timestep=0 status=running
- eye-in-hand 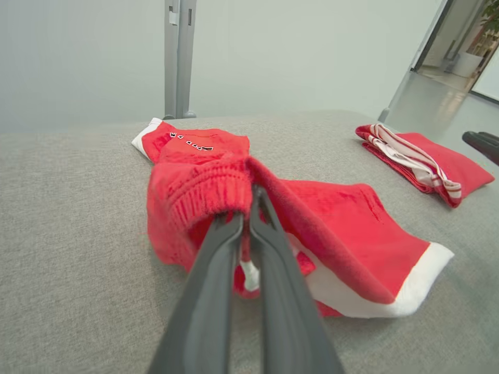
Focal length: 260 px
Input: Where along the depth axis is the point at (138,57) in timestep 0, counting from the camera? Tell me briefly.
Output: It's 57.0 cm away.
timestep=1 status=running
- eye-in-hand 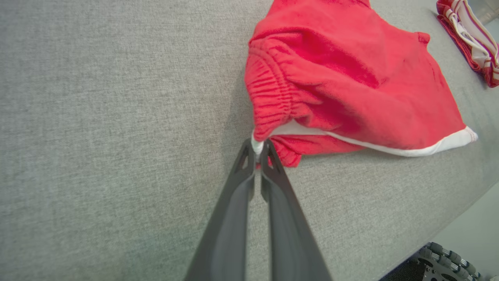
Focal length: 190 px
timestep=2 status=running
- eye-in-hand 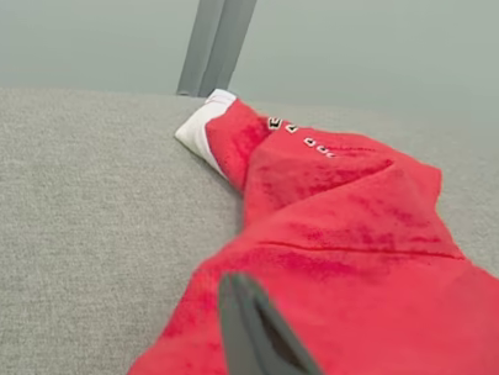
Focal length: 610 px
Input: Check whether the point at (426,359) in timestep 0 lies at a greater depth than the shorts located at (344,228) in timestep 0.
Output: nope
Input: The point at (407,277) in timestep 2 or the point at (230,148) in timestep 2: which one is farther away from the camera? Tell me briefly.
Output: Looks like the point at (230,148) in timestep 2.
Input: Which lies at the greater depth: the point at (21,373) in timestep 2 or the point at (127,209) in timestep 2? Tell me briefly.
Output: The point at (127,209) in timestep 2 sits farther back.
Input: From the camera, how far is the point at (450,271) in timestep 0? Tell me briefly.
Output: 27.6 cm from the camera.
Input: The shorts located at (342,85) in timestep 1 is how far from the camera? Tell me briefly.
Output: About 10.7 cm.
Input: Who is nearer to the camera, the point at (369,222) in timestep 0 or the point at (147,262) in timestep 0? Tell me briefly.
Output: The point at (147,262) in timestep 0.
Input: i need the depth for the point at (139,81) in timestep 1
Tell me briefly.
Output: That's 12.7 cm.
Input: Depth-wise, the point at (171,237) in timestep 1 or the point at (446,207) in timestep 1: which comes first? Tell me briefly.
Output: The point at (171,237) in timestep 1.
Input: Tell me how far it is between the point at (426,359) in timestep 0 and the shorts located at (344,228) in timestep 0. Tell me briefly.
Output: About 11.9 cm, straight-line.
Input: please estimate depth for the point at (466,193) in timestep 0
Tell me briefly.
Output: I'd estimate 39.7 cm.
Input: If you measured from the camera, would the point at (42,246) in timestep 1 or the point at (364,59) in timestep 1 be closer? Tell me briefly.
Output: The point at (42,246) in timestep 1 is nearer.
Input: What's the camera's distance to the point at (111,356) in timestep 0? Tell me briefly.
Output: Maybe 14.8 cm.
